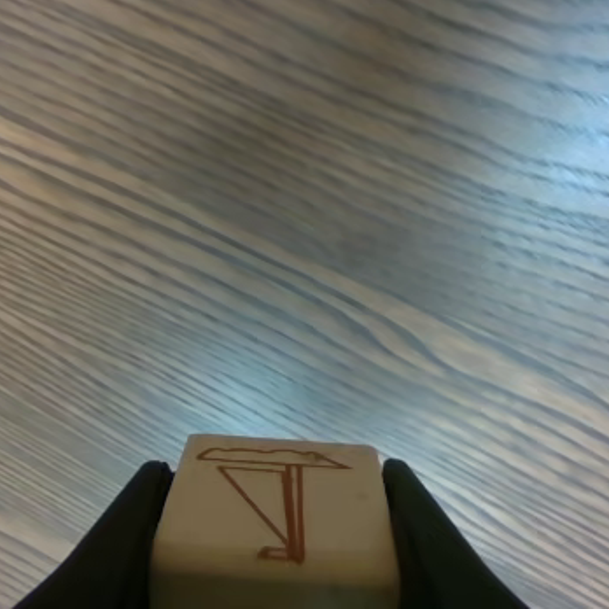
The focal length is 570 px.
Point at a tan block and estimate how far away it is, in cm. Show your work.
Position in the image: (275, 539)
Edges: (161, 522), (389, 522)
Apparent size = 389 - 161 = 228 px
Real size: about 3.1 cm
Distance from the camera = focal length * real size / apparent size = 570 * 3.1 / 228 = 7.8 cm
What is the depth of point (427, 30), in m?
0.148
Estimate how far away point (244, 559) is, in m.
0.071
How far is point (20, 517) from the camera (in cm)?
24.5
